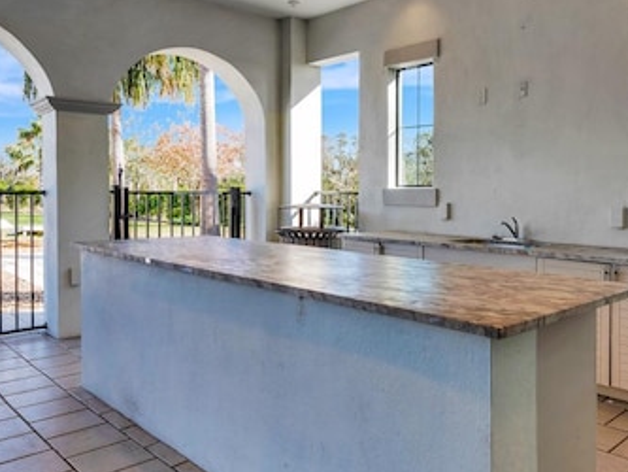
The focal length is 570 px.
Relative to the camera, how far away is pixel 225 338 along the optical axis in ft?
7.23

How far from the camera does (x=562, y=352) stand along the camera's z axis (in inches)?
63.3

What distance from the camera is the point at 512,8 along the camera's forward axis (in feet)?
12.5

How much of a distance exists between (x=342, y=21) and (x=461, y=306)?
456cm

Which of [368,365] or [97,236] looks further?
[97,236]

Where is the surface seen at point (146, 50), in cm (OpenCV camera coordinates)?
(-138, -157, 497)

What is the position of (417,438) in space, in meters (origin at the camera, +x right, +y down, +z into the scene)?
(0.27, 0.51, 1.42)

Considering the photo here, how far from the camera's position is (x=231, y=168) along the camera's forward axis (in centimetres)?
1447

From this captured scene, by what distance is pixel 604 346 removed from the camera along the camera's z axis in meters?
2.94

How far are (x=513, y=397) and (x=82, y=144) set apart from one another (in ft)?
13.8

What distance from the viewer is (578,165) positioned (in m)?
3.47

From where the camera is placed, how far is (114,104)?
4.73 metres

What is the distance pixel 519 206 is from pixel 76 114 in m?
3.43

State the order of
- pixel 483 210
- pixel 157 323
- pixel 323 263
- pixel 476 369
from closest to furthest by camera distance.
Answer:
pixel 476 369, pixel 323 263, pixel 157 323, pixel 483 210

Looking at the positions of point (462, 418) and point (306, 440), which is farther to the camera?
point (306, 440)

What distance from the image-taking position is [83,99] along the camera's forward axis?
15.3 feet

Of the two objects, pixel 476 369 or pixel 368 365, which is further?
pixel 368 365

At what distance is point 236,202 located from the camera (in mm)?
5304

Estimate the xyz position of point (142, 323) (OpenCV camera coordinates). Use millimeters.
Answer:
(-771, 400, 2794)

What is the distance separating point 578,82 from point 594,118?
27 centimetres

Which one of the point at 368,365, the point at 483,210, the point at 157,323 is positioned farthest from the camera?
the point at 483,210

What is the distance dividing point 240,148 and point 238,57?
893 cm

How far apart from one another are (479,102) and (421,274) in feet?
8.51
